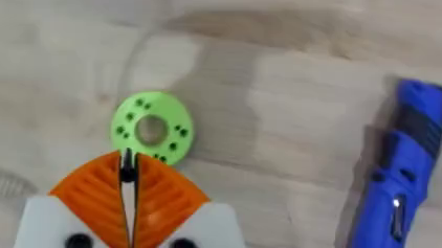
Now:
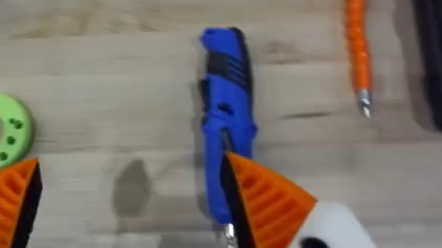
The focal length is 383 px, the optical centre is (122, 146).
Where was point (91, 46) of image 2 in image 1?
[273, 60]
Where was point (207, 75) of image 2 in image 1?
[398, 132]
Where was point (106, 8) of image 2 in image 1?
[301, 20]
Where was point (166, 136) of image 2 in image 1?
[324, 171]
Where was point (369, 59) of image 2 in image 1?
out of view
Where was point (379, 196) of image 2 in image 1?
out of view
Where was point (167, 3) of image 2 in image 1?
[371, 30]
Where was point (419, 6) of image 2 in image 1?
out of view
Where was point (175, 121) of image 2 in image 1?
[338, 159]
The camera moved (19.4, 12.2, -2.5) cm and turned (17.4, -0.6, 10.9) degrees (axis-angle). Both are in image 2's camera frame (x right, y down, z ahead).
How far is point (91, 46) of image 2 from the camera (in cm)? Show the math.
In image 1: (273, 60)
Lens distortion: small
With the camera's turn undone = (273, 60) rotated by (-17.4, 0.6, -10.9) degrees = (265, 150)
Disparity in x = 265 − 91 = 174 px
Pixels from centre = 265 − 122 = 143 px
Depth = (focal length × move right − pixels from centre × move ahead) / disparity = (383 × 19.4 − 143 × (-2.5)) / 174 = (7430.2 − (-357.5)) / 174 = 7787.7 / 174 = 44.8 cm
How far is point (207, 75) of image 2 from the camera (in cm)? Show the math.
In image 1: (398, 132)
Lens distortion: small
With the camera's turn undone = (398, 132) rotated by (-17.4, 0.6, -10.9) degrees = (412, 196)
Disparity in x = 412 − 207 = 205 px
Pixels from centre = 412 − 122 = 290 px
Depth = (focal length × move right − pixels from centre × move ahead) / disparity = (383 × 19.4 − 290 × (-2.5)) / 205 = (7430.2 − (-725)) / 205 = 8155.2 / 205 = 39.8 cm
